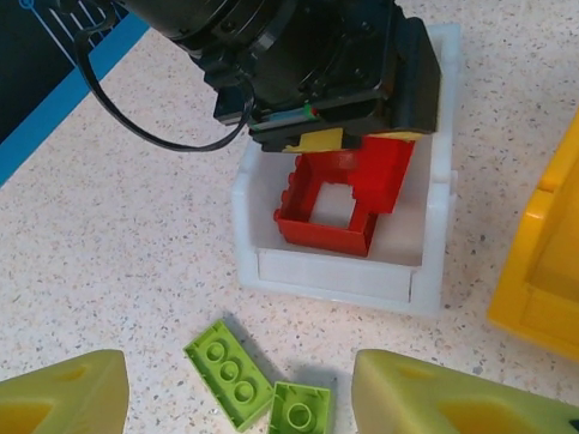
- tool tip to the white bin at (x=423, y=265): 18 centimeters.
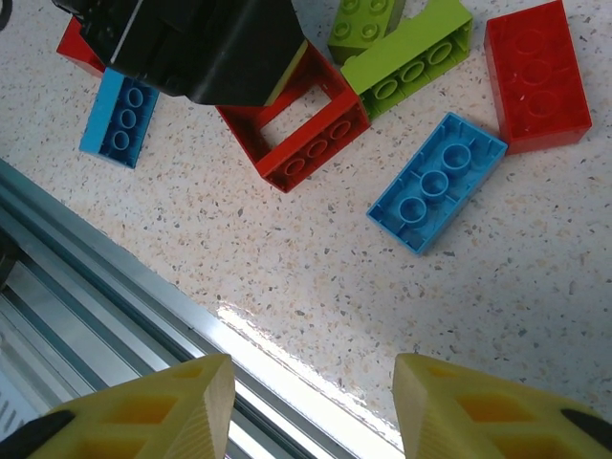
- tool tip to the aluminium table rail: 22 centimeters.
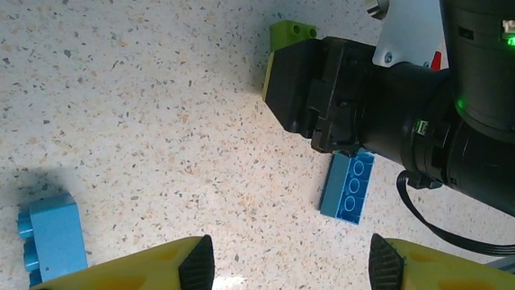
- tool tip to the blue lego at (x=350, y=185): 22 centimeters.
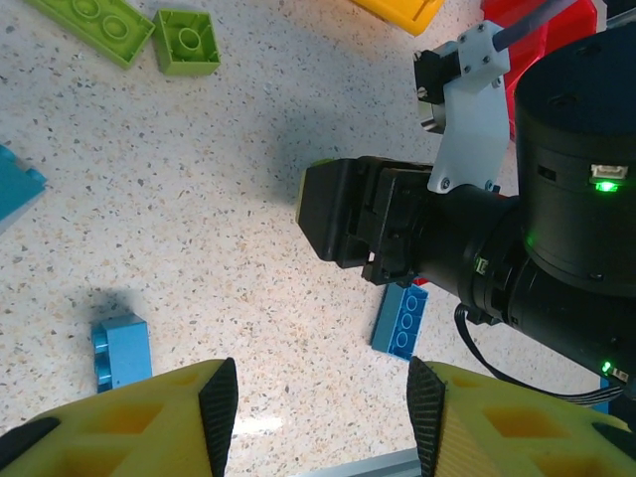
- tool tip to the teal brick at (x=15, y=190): 17 centimeters.
